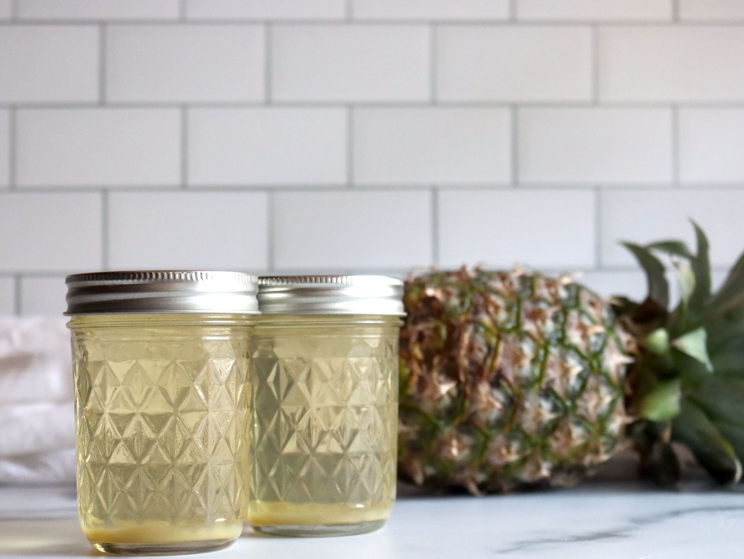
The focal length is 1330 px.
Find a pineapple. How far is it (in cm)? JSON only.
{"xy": [507, 380], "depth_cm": 62.5}
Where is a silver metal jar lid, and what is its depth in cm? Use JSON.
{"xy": [161, 292], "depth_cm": 48.6}
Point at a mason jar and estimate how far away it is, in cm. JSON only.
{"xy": [161, 407], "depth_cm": 49.3}
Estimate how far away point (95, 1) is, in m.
0.87
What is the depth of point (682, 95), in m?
0.88
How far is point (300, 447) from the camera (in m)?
0.53
